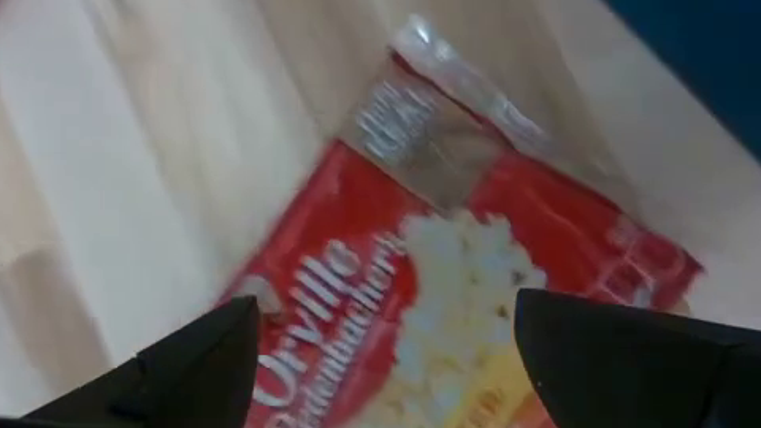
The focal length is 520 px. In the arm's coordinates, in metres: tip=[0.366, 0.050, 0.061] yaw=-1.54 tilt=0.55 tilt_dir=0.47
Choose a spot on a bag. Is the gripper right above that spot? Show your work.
Bag: pixel (436, 309)
Going straight down, the gripper lands at: (398, 313)
Gap right in the image ≈ 0.009 m
Gap up in the image ≈ 0.001 m
Image right, in the arm's axes = (cos(yaw), sin(yaw)) = (cos(-1.54), sin(-1.54)) = (0.031, -1.000)
Image up, in the arm's axes = (-sin(yaw), cos(yaw)) = (1.000, 0.031)
Move = gap right · image right + gap up · image up = 0.009 · (0.031, -1.000) + 0.001 · (1.000, 0.031) = (0.001, -0.009) m
Target = tip + move = (0.366, 0.050) + (0.001, -0.009) = (0.367, 0.041) m
Distance to move = √(0.001² + (-0.009)²) = 0.009 m
Lined up (within 0.02 m)? 0.009 < 0.02, so yes
